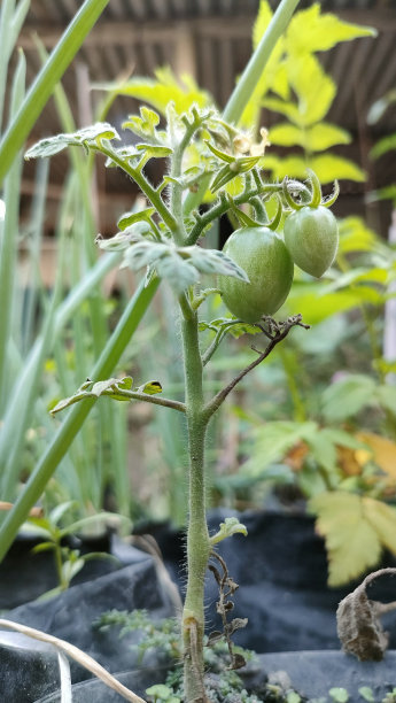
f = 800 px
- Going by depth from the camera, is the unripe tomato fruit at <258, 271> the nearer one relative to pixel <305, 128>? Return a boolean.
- true
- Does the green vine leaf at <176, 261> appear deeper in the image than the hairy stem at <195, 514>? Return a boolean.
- false
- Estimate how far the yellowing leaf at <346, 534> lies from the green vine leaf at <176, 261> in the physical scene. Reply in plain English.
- Straight-line distance, the green vine leaf at <176, 261> to the yellowing leaf at <346, 534>: 12.8 inches.
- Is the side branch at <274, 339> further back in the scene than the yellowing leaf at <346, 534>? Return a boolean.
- false
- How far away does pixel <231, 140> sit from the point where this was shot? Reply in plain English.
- By my estimate, pixel <231, 140> is 12.0 inches from the camera.
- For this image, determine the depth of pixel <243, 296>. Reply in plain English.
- Pixel <243, 296> is at a depth of 11.8 inches.
